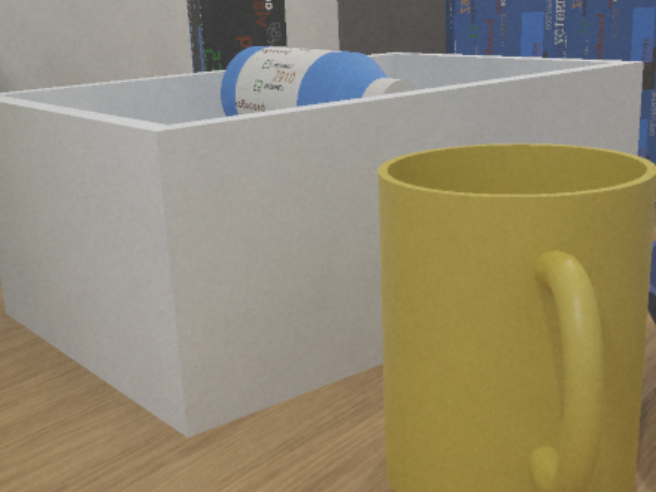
The real-world distance between the mug seen at x=506, y=333 and the point at x=289, y=297 is approximately 5 inches.
Along the camera's viewing axis, the point at x=449, y=349 is 10 inches out.
Of the mug seen at x=506, y=333 and the point at x=294, y=230, the camera is farther from the point at x=294, y=230.
The distance between the lens and the point at x=461, y=237 is 10 inches.
The point at x=427, y=443 lies at roughly 11 inches from the camera.
For the point at x=258, y=224 versus the point at x=592, y=84, closer to the camera is the point at x=258, y=224.
As the crow flies, the point at x=258, y=224 to the point at x=427, y=443 is 5 inches.
